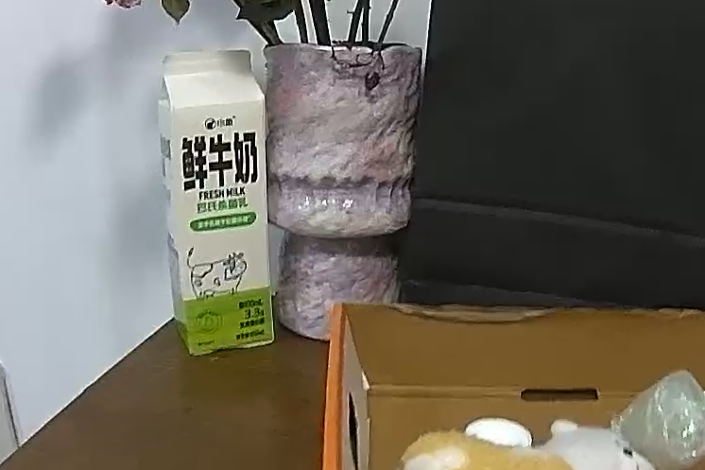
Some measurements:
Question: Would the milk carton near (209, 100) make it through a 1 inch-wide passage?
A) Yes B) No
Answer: B) No

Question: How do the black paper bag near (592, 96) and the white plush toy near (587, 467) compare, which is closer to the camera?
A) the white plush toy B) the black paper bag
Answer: A) the white plush toy

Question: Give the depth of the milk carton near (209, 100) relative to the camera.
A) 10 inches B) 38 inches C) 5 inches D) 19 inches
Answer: D) 19 inches

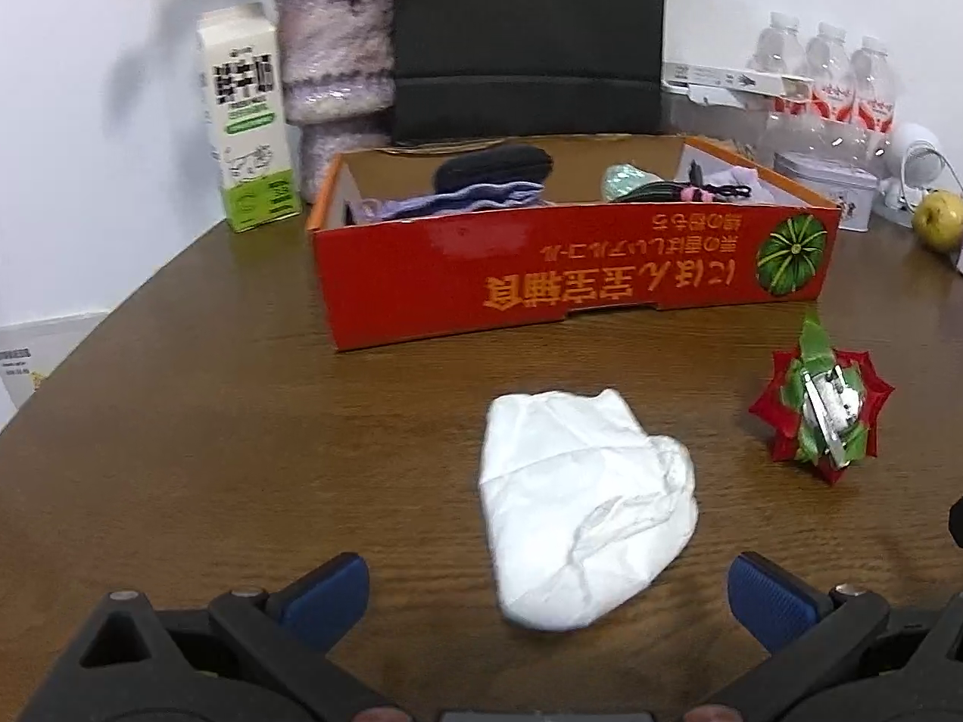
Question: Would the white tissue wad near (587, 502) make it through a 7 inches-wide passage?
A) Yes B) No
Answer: A) Yes

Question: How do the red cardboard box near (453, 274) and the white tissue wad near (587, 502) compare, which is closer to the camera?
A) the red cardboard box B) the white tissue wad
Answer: B) the white tissue wad

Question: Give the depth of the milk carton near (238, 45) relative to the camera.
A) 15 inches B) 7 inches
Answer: A) 15 inches

